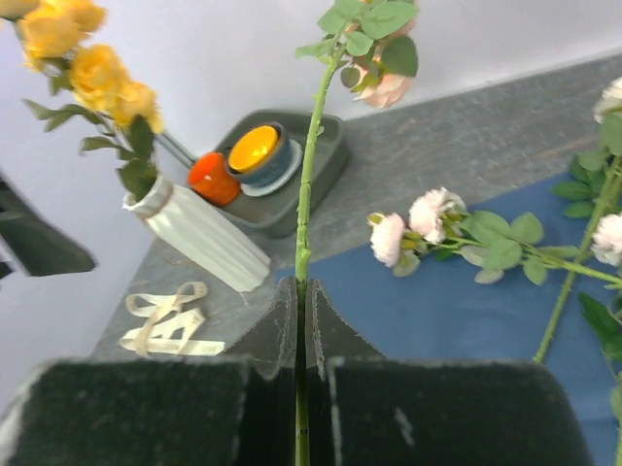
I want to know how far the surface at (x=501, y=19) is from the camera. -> 55.0 centimeters
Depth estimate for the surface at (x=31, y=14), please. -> 32.1 centimeters
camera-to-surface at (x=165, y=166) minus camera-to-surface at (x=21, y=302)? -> 28.3 centimeters
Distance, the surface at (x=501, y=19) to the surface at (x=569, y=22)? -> 8.7 centimeters
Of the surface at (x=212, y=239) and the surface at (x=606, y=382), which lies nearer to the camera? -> the surface at (x=606, y=382)
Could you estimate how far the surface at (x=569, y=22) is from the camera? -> 52.8 centimeters
